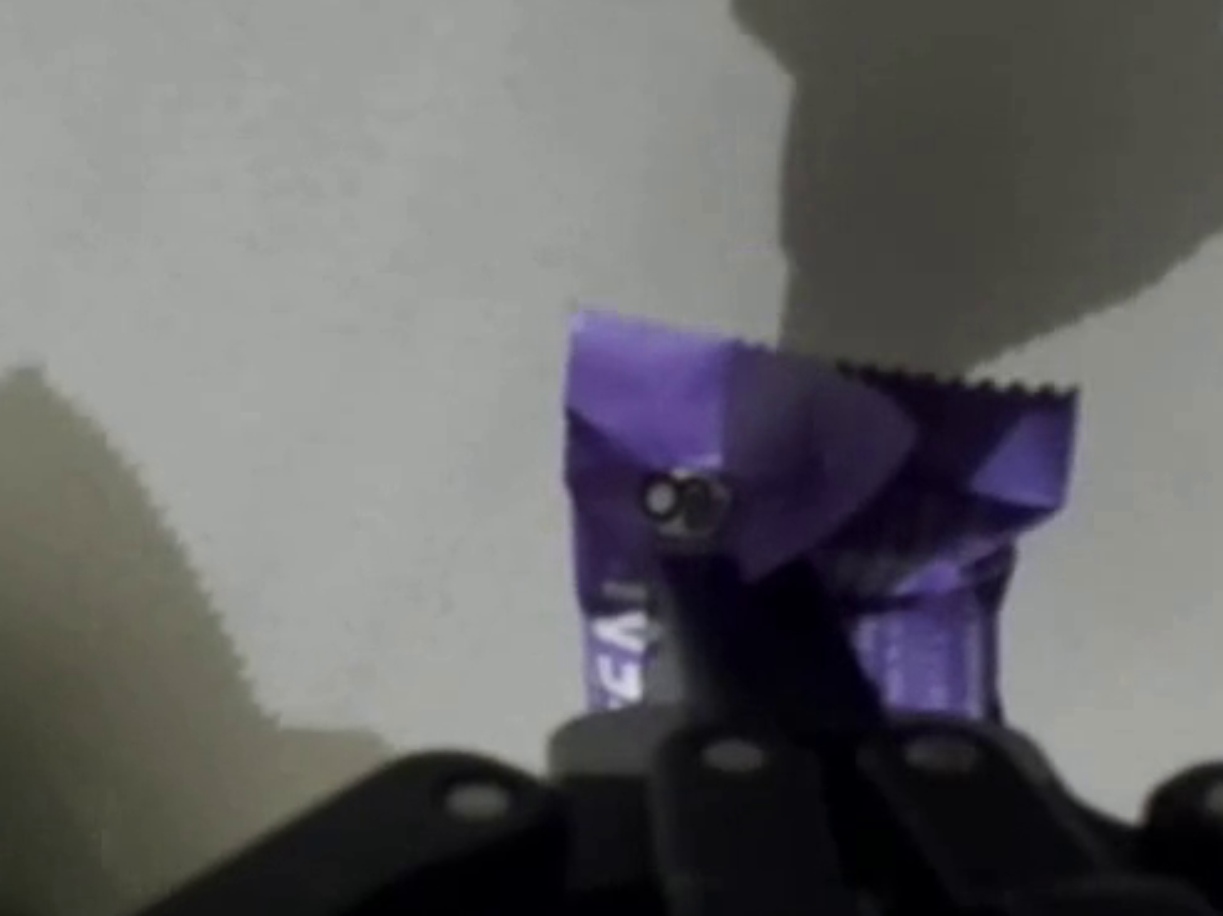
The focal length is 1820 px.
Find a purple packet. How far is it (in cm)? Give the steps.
Location: (770, 458)
Opposite edges: (572, 505), (1008, 578)
Size in pixels = √((1008 - 572)² + (578 - 505)²) = 442 px
True size ≈ 4.2 cm
Depth = focal length · true size / size in pixels = 1820 · 4.2 / 442 = 17.3 cm
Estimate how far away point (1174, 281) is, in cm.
20.9
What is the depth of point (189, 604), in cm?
21.2
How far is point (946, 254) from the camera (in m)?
0.205
